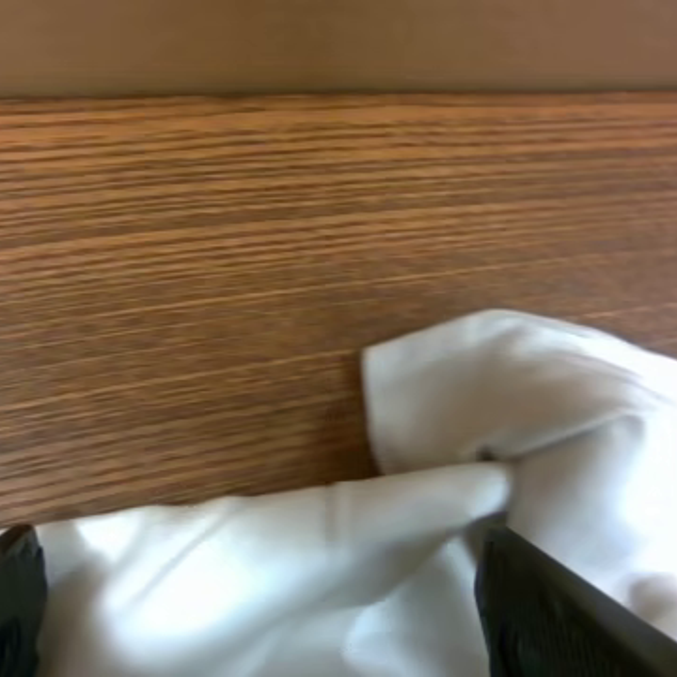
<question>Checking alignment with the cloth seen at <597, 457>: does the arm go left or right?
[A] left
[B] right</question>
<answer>B</answer>
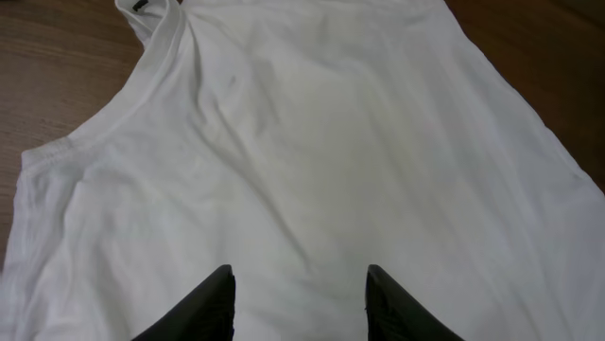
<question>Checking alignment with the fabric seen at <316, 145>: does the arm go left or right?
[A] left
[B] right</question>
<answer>B</answer>
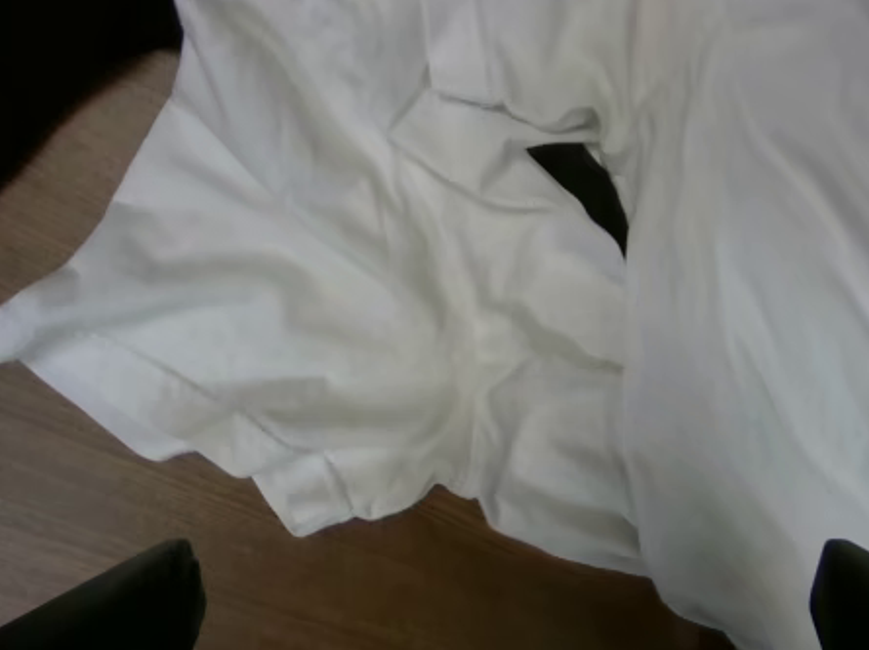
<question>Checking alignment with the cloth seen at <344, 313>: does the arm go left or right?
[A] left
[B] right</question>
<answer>A</answer>
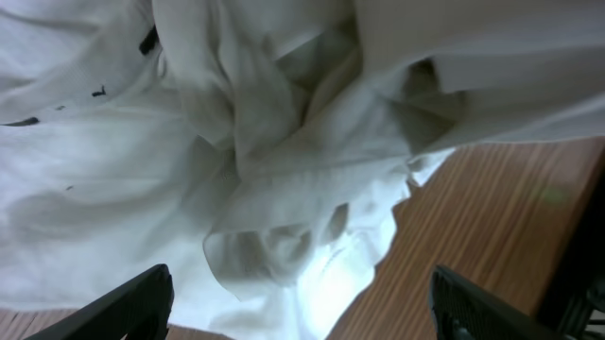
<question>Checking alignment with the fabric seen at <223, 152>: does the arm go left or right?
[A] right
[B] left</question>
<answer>B</answer>
